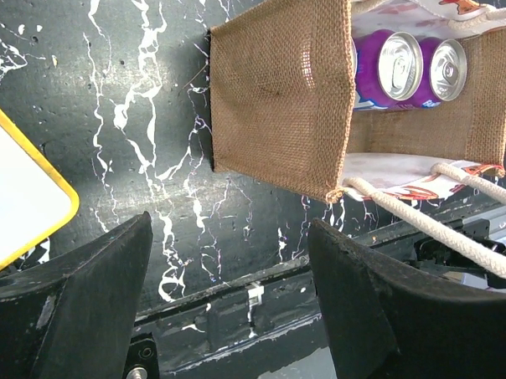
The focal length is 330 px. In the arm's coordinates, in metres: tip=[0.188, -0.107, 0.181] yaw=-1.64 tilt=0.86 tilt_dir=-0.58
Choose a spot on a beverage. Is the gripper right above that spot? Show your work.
Beverage: pixel (389, 55)
Spot straight below the gripper: (139, 178)
Gap right in the picture ≈ 0.171 m
Gap up in the picture ≈ 0.102 m
Picture right, in the arm's axes = (cos(yaw), sin(yaw)) = (cos(-1.64), sin(-1.64)) = (-0.069, -0.998)
Picture up, in the arm's axes = (-sin(yaw), cos(yaw)) = (0.998, -0.069)
Move = gap right · picture right + gap up · picture up = 0.171 · (-0.069, -0.998) + 0.102 · (0.998, -0.069) = (0.090, -0.178) m
Goal = tip + move = (0.188, -0.107) + (0.090, -0.178) = (0.278, -0.285) m
Length of the move = √(0.090² + (-0.178)²) = 0.199 m
Lined up (within 0.02 m)? 0.199 ≥ 0.02, so no
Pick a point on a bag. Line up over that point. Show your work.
Bag: pixel (289, 130)
Spot straight below the gripper: (139, 178)
Gap right in the picture ≈ 0.077 m
Gap up in the picture ≈ 0.042 m
Picture right, in the arm's axes = (cos(yaw), sin(yaw)) = (cos(-1.64), sin(-1.64)) = (-0.069, -0.998)
Picture up, in the arm's axes = (-sin(yaw), cos(yaw)) = (0.998, -0.069)
Move = gap right · picture right + gap up · picture up = 0.077 · (-0.069, -0.998) + 0.042 · (0.998, -0.069) = (0.037, -0.080) m
Goal = tip + move = (0.188, -0.107) + (0.037, -0.080) = (0.225, -0.187) m
Length of the move = √(0.037² + (-0.080)²) = 0.088 m
Lined up before the move (within 0.02 m)? 0.088 ≥ 0.02, so no
